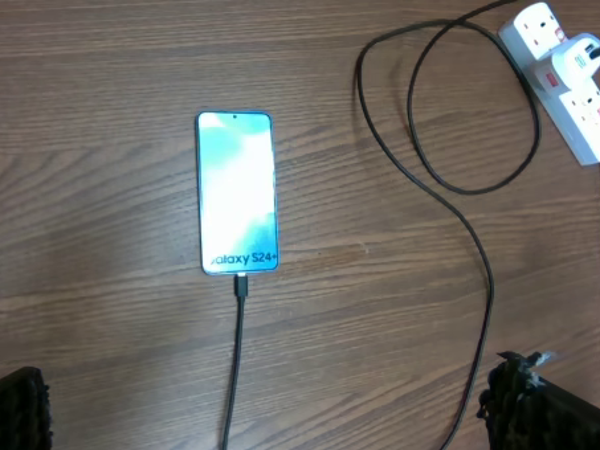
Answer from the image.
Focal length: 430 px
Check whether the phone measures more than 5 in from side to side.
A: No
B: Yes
A

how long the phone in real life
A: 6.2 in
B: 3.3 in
A

